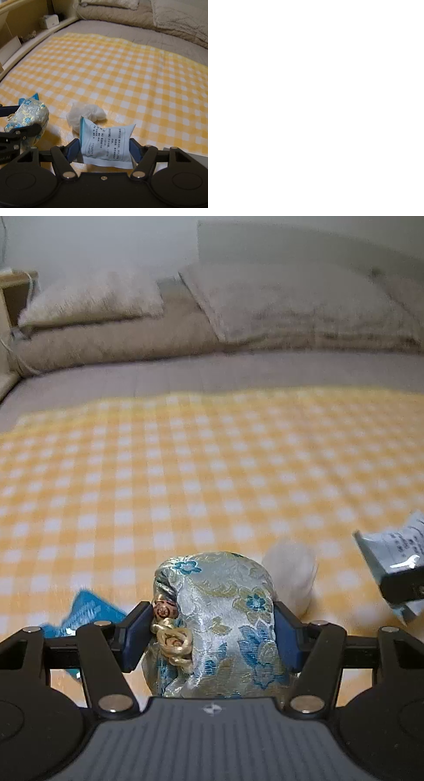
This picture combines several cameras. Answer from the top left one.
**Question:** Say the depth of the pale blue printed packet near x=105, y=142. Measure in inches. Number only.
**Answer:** 4.8

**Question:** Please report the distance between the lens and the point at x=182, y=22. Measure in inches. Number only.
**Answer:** 18.9

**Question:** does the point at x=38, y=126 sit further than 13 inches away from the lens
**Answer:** No.

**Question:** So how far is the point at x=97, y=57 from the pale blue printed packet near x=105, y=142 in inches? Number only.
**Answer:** 13.5

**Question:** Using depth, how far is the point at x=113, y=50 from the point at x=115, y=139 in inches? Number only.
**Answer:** 15.3

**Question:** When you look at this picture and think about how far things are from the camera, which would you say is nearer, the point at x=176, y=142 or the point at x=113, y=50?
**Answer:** point at x=176, y=142

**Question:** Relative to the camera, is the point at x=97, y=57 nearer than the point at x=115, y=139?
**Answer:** No.

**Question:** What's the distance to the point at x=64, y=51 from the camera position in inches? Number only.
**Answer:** 17.0

